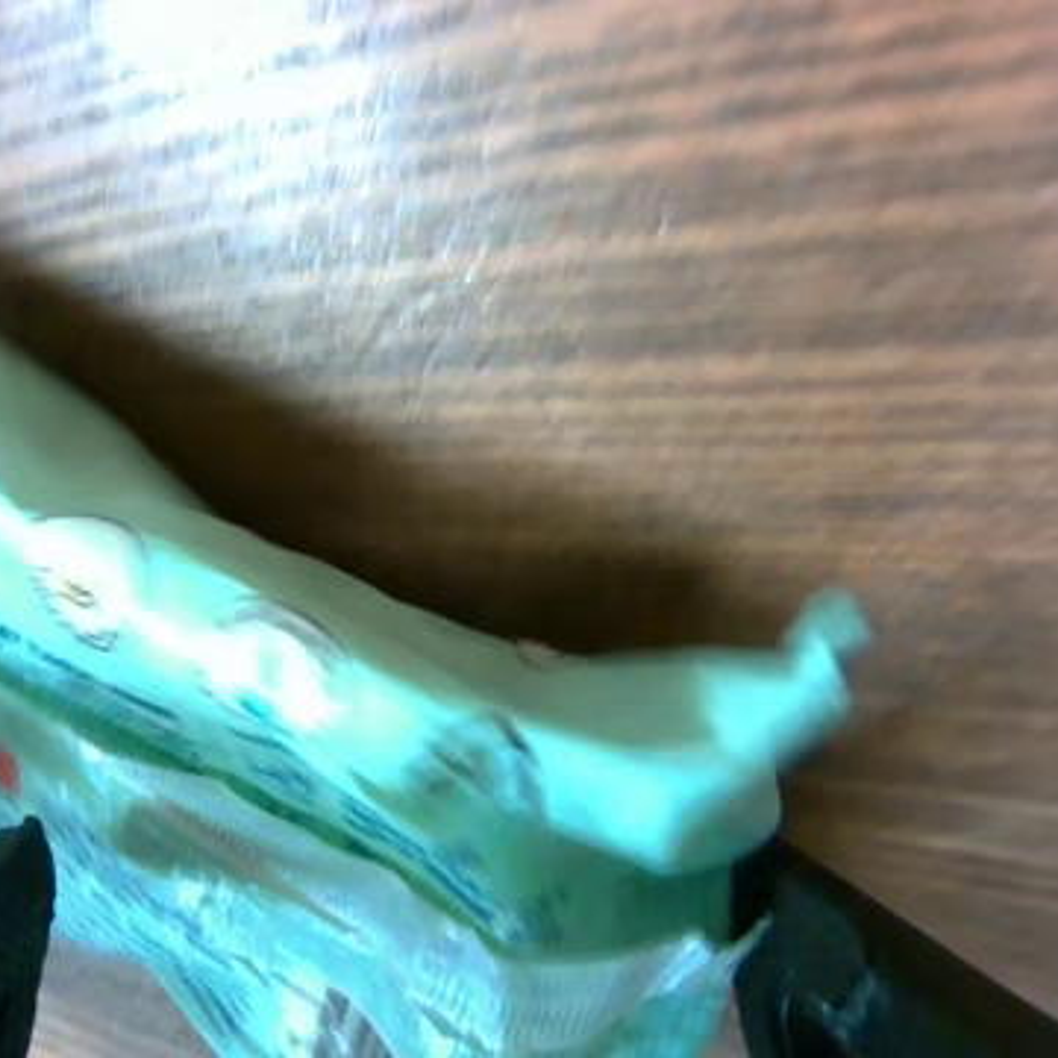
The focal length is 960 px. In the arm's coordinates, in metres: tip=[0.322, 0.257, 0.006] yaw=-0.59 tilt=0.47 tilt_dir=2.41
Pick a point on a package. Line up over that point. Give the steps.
Package: at (351, 780)
Spot straight below the gripper: (388, 876)
Offset right in the image ~ 0.001 m
Offset up in the image ~ 0.017 m
Image right, in the arm's axes = (cos(yaw), sin(yaw)) = (cos(-0.59), sin(-0.59)) = (0.831, -0.556)
Image up, in the arm's axes = (-sin(yaw), cos(yaw)) = (0.556, 0.831)
Move = offset right * image right + offset up * image up = 0.001 * (0.831, -0.556) + 0.017 * (0.556, 0.831) = (0.010, 0.014) m
New position = tip + move = (0.322, 0.257) + (0.010, 0.014) = (0.332, 0.271) m
Length of the move = sqrt(0.010**2 + 0.014**2) = 0.017 m
Already lined up (within 0.02 m)? 0.017 < 0.02, so yes
